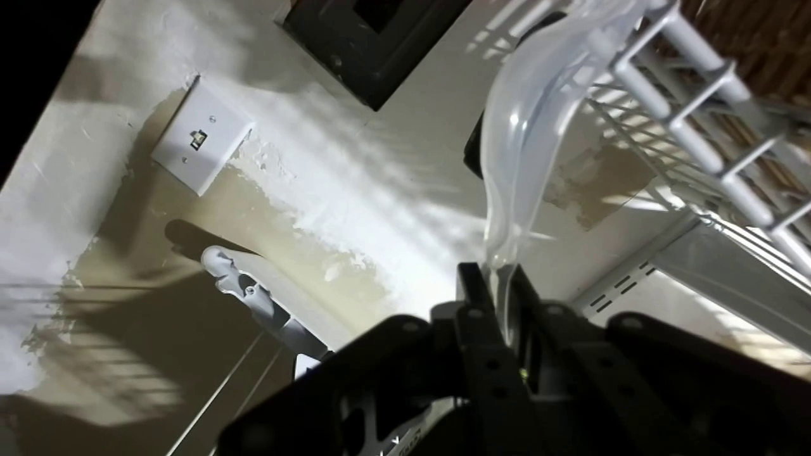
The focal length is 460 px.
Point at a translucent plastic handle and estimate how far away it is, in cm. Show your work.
Pixel: (559, 61)
Endpoints: (488, 99), (562, 136)
Size in the image = sqrt((562 - 488)^2 + (136 - 99)^2) = 83 px
Real size: about 2.7 cm
Distance = focal length * real size / size in the image = 460 * 2.7 / 83 = 15.0 cm
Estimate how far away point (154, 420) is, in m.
0.656
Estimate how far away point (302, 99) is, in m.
0.475
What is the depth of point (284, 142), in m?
0.492
